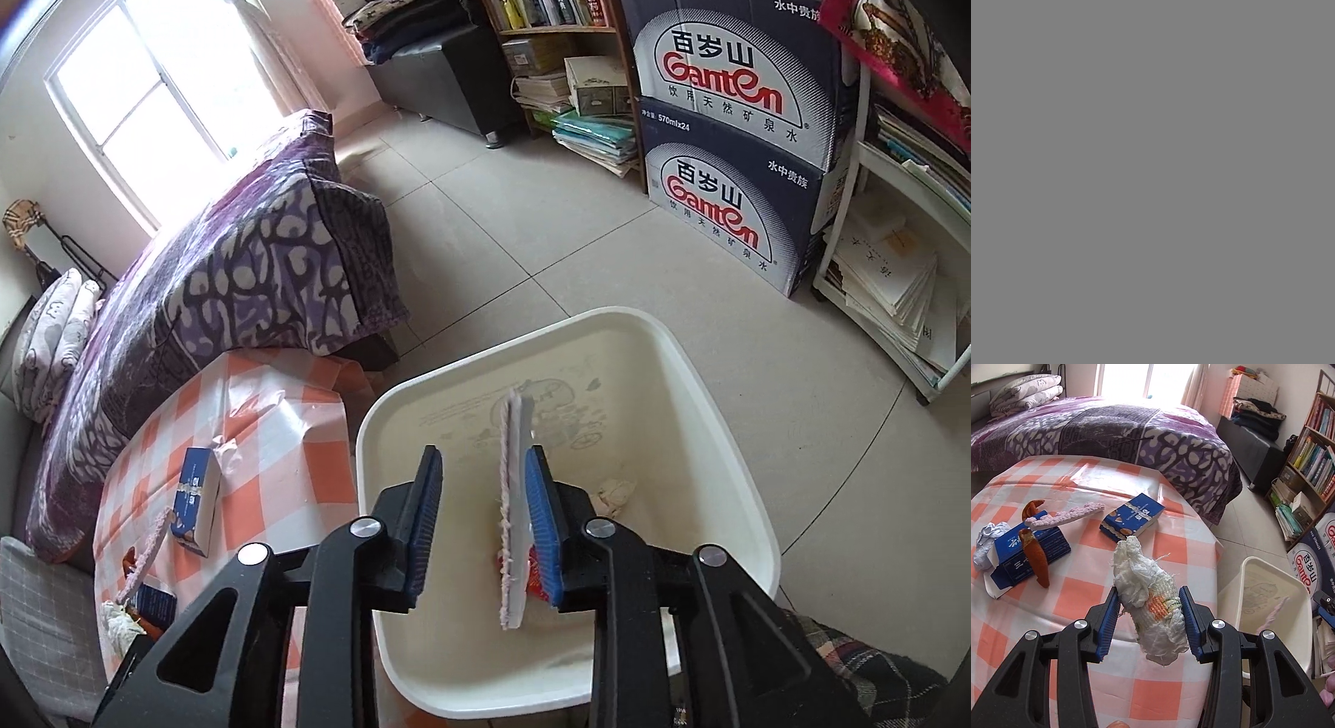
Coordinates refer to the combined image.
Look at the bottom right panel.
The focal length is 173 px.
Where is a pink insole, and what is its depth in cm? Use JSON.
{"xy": [1063, 516], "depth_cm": 22.5}
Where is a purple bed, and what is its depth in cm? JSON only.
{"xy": [1097, 428], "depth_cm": 39.3}
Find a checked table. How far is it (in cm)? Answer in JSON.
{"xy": [1086, 593], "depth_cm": 20.6}
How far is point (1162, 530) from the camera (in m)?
0.291
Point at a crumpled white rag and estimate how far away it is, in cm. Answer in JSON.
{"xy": [1150, 596], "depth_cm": 10.1}
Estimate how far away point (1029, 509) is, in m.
0.244
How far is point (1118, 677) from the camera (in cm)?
15.2
